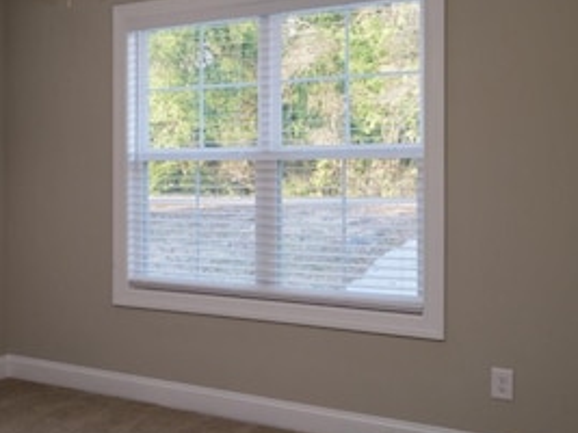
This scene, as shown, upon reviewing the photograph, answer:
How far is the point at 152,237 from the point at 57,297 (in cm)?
75

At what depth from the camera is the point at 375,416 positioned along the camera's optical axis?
11.3 ft

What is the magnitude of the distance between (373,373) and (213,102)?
1.61m

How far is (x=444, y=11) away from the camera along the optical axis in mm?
3271

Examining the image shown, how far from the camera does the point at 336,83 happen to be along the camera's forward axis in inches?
138

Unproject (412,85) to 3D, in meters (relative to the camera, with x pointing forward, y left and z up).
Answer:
(3.39, -0.55, 0.61)

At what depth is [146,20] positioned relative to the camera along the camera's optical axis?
3831mm

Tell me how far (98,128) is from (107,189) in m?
0.36

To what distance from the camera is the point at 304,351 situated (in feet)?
11.7

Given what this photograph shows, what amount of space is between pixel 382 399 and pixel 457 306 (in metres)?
0.57

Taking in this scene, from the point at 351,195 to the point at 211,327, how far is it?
1027 millimetres

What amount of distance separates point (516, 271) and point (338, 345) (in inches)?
34.2

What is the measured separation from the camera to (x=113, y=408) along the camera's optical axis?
3.73 metres

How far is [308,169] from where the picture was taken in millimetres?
3576

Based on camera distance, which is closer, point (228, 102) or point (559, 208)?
point (559, 208)

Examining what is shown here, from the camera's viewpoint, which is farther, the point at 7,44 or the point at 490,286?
the point at 7,44

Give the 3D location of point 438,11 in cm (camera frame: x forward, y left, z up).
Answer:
(327, -65, 92)

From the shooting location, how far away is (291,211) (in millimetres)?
3627

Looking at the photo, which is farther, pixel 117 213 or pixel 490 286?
pixel 117 213

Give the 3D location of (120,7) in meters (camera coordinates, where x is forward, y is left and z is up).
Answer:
(3.88, 0.96, 1.19)

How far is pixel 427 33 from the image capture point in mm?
3297
